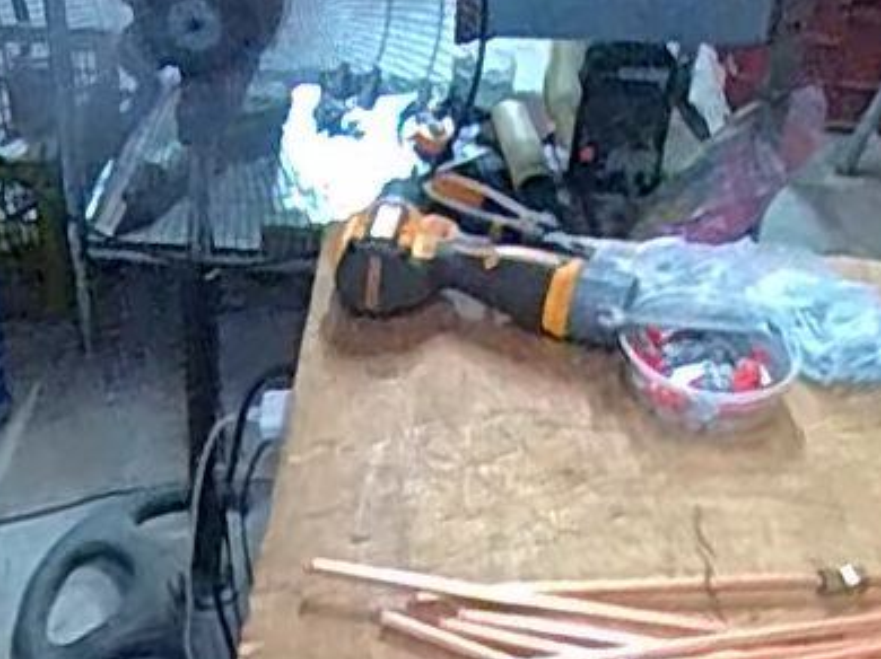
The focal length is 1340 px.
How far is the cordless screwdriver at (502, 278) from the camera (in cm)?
95.2
